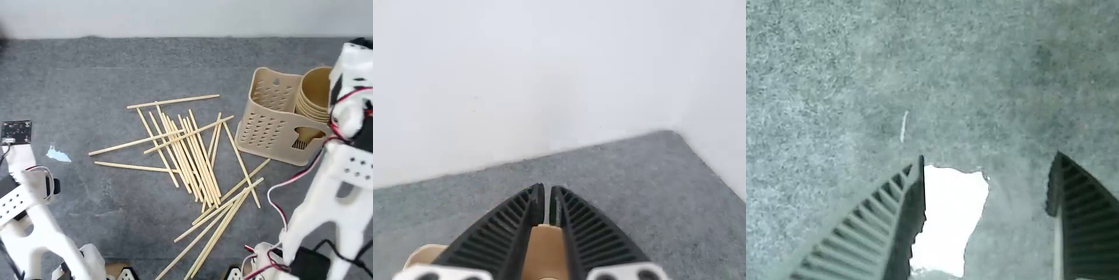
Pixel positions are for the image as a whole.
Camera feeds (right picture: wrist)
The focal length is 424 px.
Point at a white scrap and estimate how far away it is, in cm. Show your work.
Pixel: (949, 217)
Endpoints: (941, 272), (958, 170)
Span in the image = sqrt((958 - 941)**2 + (272 - 170)**2) = 103 px
Physical span ~ 4.6 cm
Depth = focal length * physical span / span in the image = 424 * 4.6 / 103 = 18.9 cm
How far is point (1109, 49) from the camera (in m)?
0.169
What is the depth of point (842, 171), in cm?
19.4
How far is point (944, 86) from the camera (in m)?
0.182
